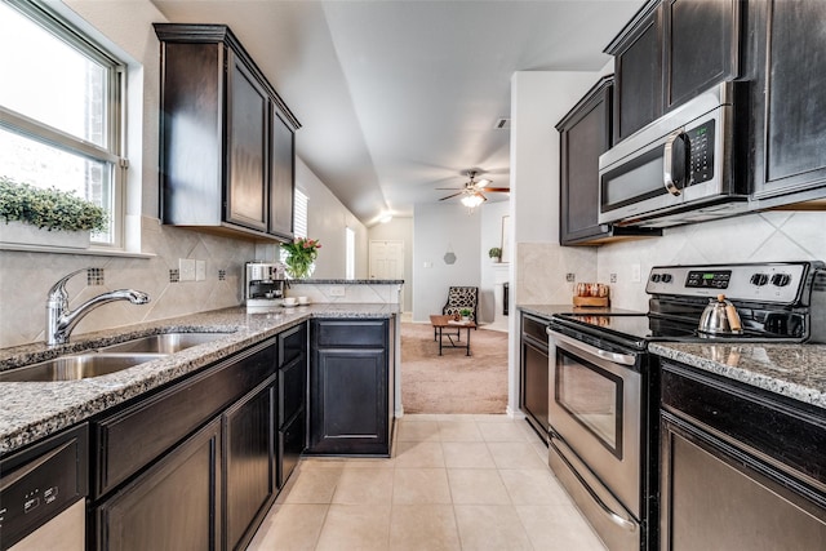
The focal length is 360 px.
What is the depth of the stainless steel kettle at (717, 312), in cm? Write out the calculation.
Endpoints: (698, 324), (742, 324)
Real size ~ 16.2 cm
Apparent size = 742 - 698 = 44 px
Depth = focal length * real size / apparent size = 360 * 16.2 / 44 = 132.5 cm
